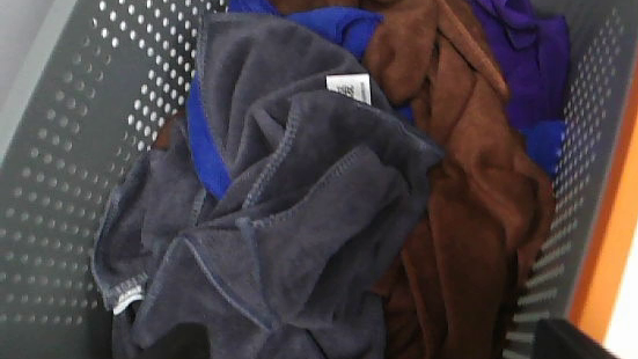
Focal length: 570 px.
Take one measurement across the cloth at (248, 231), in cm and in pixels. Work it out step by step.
Physical size ~ 17.2 cm
Endpoints: (114, 194), (384, 270)
Apparent size = sqrt((384 - 114)**2 + (270 - 194)**2) = 280 px
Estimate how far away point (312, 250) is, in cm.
28.4
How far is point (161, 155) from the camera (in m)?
0.366
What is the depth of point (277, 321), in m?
0.268
